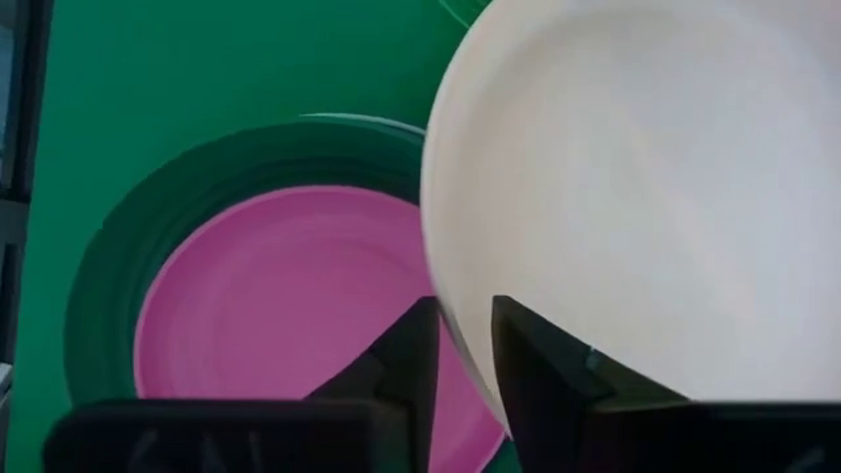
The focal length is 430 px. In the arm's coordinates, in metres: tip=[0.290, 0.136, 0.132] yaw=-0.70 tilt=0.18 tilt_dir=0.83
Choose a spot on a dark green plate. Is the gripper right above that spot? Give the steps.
Dark green plate: at (113, 284)
Going straight down, the gripper lands at: (461, 302)
Offset right in the picture ≈ -0.160 m
Offset up in the picture ≈ -0.021 m (measured in the arm's xy plane; from this camera angle, the point appears above the landing spot)
Picture right, in the arm's axes = (cos(yaw), sin(yaw)) = (cos(-0.70), sin(-0.70)) = (0.765, -0.644)
Picture up, in the arm's axes = (-sin(yaw), cos(yaw)) = (0.644, 0.765)
Move = offset right × picture right + offset up × picture up = -0.160 × (0.765, -0.644) + (-0.021) × (0.644, 0.765) = (-0.136, 0.087) m
Target = tip + move = (0.290, 0.136) + (-0.136, 0.087) = (0.154, 0.223) m
Distance to move = √((-0.136)² + 0.087²) = 0.161 m
Lined up (within 0.02 m)? 0.161 ≥ 0.02, so no
